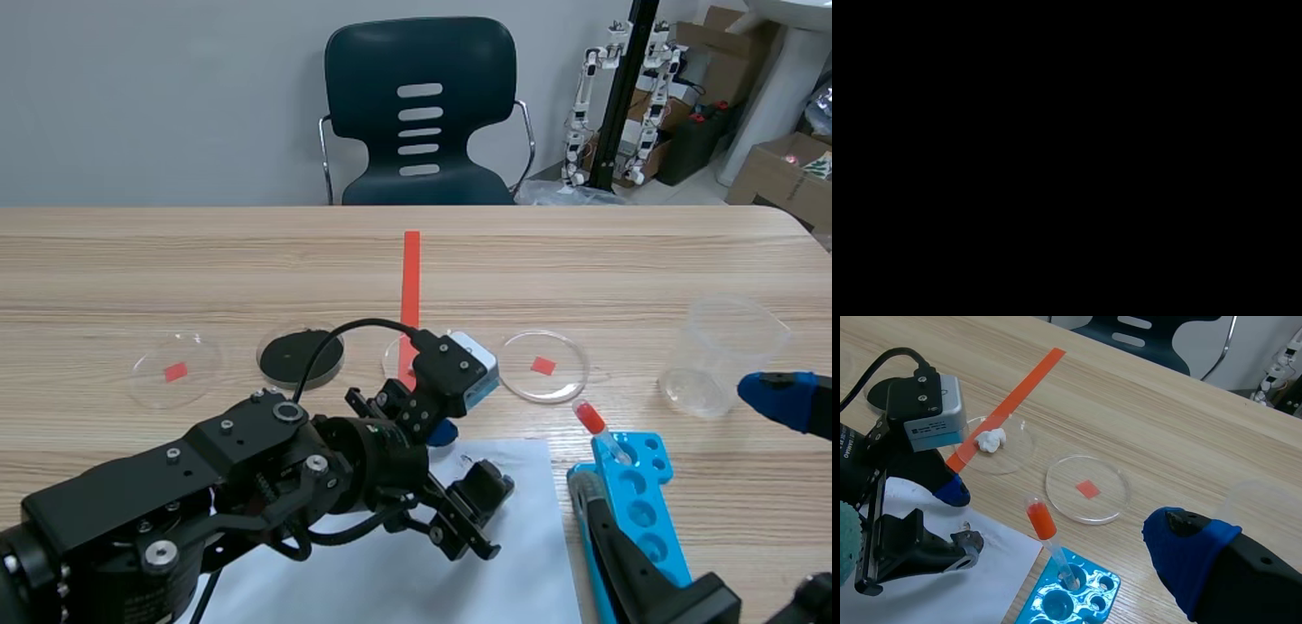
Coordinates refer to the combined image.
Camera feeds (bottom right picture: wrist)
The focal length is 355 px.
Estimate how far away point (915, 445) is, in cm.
21.3
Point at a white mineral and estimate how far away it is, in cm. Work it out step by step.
Position in the image: (990, 439)
Endpoints: (979, 447), (1005, 433)
Size in the image = √((1005 − 979)² + (447 − 433)²) = 30 px
True size ≈ 3.3 cm
Depth = focal length × true size / size in the image = 355 × 3.3 / 30 = 39.0 cm
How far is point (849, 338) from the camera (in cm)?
47.6
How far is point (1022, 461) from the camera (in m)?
0.391
